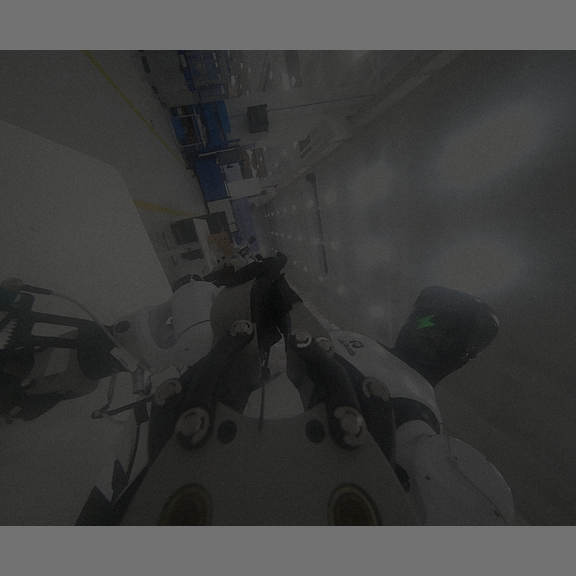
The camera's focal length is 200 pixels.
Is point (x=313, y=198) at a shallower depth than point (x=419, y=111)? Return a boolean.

False

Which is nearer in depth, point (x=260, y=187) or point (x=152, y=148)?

Point (x=152, y=148) is nearer the lens.

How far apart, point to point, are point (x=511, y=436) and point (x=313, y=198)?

Just about 722 centimeters.

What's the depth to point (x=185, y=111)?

I'd say 477 centimeters.

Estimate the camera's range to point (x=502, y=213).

I'd estimate 322 centimeters.

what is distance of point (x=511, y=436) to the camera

Maybe 357 centimeters.

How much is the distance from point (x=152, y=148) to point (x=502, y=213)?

Looks like 563 centimeters.

